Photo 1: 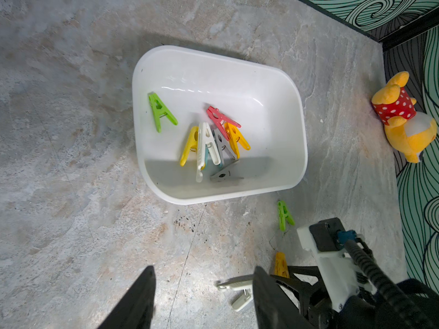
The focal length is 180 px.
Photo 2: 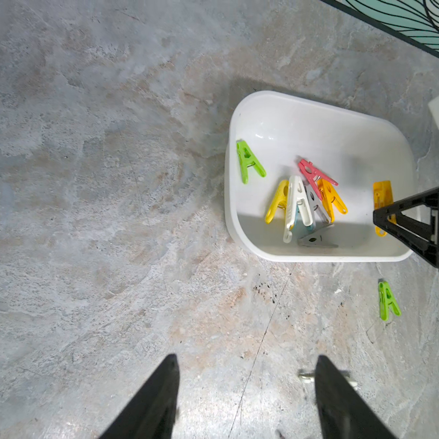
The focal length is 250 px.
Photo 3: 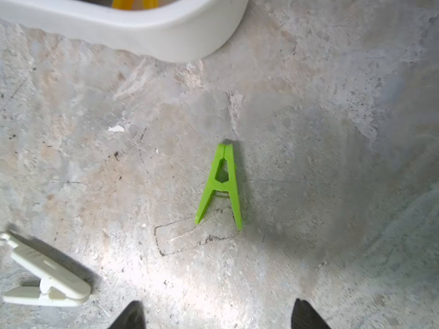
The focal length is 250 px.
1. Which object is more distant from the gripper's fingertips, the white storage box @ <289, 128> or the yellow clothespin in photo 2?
the white storage box
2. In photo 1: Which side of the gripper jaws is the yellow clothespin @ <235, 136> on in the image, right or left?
right
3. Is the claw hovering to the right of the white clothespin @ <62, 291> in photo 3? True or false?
true
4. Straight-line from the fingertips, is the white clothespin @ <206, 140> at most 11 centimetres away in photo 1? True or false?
false
